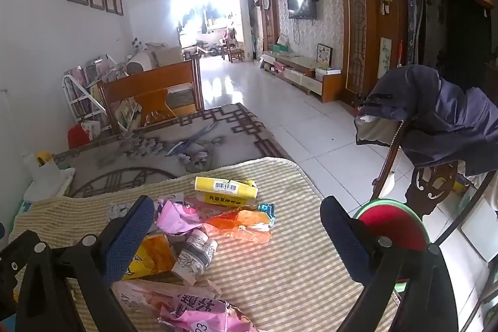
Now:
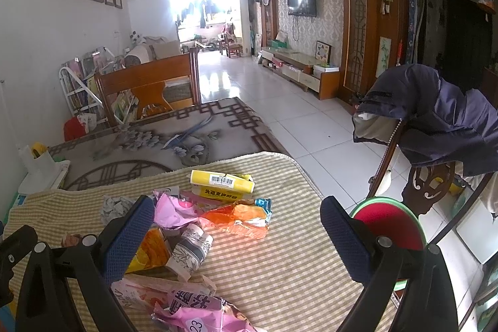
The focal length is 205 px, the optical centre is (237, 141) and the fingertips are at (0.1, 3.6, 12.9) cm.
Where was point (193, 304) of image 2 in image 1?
[198, 308]
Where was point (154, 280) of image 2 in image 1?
[160, 285]
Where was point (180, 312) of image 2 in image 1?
[185, 315]
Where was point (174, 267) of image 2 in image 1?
[179, 272]
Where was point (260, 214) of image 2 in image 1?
[263, 219]
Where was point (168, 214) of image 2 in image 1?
[173, 221]
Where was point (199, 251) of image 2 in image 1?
[204, 256]
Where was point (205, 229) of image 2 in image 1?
[210, 234]
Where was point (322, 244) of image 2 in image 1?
[326, 247]
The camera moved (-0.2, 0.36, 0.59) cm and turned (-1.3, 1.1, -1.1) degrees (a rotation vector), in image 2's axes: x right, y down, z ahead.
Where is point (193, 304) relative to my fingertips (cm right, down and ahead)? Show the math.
Match in image 1: (198, 308)
Lens distortion: too large to triangulate
Estimated depth: about 15.2 cm
Right of the camera: about -4.4 cm
Down from the camera: about 16.2 cm
Offset = (right, down, depth) - fingertips = (-4.4, 16.2, 15.2) - (0.1, 3.6, 12.9) = (-4.5, 12.6, 2.3) cm
Would closing now pinch that exact spot? no
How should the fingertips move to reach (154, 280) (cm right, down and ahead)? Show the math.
Match in image 1: (160, 285)
Lens distortion: too large to triangulate
Estimated depth: about 20.2 cm
Right of the camera: about -10.6 cm
Down from the camera: about 17.8 cm
Offset = (right, down, depth) - fingertips = (-10.6, 17.8, 20.2) - (0.1, 3.6, 12.9) = (-10.7, 14.2, 7.3) cm
Would closing now pinch that exact spot? no
